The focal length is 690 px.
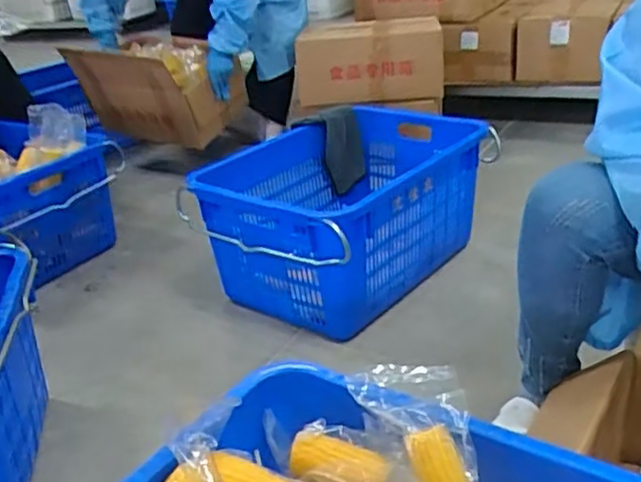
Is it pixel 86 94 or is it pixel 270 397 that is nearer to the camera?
pixel 270 397

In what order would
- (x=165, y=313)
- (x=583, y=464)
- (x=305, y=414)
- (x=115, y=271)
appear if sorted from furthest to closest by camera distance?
(x=115, y=271)
(x=165, y=313)
(x=305, y=414)
(x=583, y=464)

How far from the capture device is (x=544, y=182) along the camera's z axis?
898mm

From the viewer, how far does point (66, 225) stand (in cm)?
161.9

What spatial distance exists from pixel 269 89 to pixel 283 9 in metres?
0.379

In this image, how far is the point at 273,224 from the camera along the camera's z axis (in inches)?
52.29

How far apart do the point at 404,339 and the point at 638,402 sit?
0.508 metres

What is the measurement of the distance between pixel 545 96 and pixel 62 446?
186.5cm

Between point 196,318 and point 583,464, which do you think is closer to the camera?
point 583,464

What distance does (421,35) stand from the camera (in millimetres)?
2025

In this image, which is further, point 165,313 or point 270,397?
point 165,313

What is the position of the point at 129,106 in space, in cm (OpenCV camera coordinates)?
(-56.8, -39.8, 206.3)

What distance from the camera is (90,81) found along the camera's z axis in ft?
6.658

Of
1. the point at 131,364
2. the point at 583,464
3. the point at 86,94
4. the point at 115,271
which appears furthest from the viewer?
the point at 86,94

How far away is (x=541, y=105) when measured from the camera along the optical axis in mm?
2379

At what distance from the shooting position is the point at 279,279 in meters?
1.397

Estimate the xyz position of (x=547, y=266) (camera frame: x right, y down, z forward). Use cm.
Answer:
(30.3, 3.4, 93.0)

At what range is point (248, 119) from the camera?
2.280 m

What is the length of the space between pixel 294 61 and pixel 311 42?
0.123 meters

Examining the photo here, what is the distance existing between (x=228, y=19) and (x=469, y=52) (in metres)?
0.925

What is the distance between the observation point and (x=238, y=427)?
0.830m

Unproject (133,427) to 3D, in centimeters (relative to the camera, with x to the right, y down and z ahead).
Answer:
(-35.2, 35.0, 130.4)

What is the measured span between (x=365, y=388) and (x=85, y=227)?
1.117 metres
